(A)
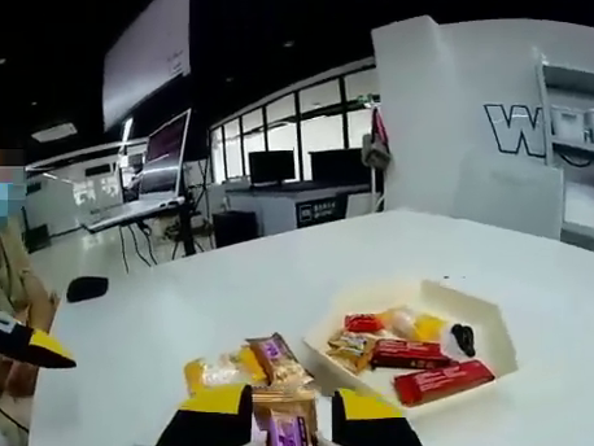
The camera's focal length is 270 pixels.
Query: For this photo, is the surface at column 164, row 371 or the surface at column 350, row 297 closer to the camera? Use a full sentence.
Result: Of the surface at column 164, row 371 and the surface at column 350, row 297, the camera is closer to the surface at column 164, row 371.
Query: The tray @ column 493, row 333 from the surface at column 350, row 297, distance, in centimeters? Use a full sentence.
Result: A straight line from the tray @ column 493, row 333 to the surface at column 350, row 297 would be 17.3 cm long.
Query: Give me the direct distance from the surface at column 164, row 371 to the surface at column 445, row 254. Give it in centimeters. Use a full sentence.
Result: The direct distance between the surface at column 164, row 371 and the surface at column 445, row 254 works out to 55.0 cm.
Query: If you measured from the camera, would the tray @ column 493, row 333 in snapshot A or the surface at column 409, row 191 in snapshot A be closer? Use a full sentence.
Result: From the camera's viewpoint, the closer of the tray @ column 493, row 333 in snapshot A and the surface at column 409, row 191 in snapshot A is the tray @ column 493, row 333 in snapshot A.
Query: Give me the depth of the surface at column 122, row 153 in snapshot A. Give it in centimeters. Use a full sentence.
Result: The surface at column 122, row 153 in snapshot A lies at roughly 483.9 cm from the camera.
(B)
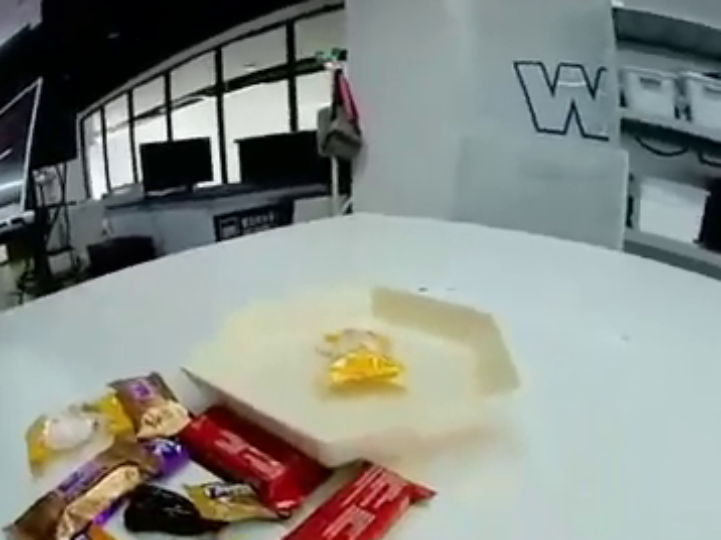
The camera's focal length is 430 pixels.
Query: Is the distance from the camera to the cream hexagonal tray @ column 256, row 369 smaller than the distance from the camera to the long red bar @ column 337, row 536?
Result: nope
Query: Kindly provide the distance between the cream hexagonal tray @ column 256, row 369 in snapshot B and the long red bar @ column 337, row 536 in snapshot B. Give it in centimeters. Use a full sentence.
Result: The distance of the cream hexagonal tray @ column 256, row 369 in snapshot B from the long red bar @ column 337, row 536 in snapshot B is about 15.9 cm.
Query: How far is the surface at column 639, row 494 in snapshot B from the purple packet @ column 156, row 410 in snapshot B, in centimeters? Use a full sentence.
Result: distance from the surface at column 639, row 494 in snapshot B to the purple packet @ column 156, row 410 in snapshot B is roughly 27.9 cm
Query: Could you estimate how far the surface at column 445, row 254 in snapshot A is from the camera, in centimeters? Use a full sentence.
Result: The camera is separated from the surface at column 445, row 254 in snapshot A by 52.1 cm.
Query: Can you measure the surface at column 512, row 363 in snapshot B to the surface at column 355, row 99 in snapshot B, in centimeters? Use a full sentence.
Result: The Euclidean distance from the surface at column 512, row 363 in snapshot B to the surface at column 355, row 99 in snapshot B measures 266.0 cm.
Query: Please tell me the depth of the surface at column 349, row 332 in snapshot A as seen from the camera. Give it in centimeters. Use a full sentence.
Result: Along the camera's viewing axis, the surface at column 349, row 332 in snapshot A is 25.8 cm out.
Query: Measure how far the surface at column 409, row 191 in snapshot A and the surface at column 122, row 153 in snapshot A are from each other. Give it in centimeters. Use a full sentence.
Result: The Euclidean distance from the surface at column 409, row 191 in snapshot A to the surface at column 122, row 153 in snapshot A measures 544.0 cm.
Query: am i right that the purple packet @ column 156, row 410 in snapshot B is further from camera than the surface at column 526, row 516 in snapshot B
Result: yep
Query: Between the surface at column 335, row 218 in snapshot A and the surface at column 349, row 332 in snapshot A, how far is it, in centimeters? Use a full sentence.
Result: The distance of the surface at column 349, row 332 in snapshot A from the surface at column 335, row 218 in snapshot A is about 217.2 cm.
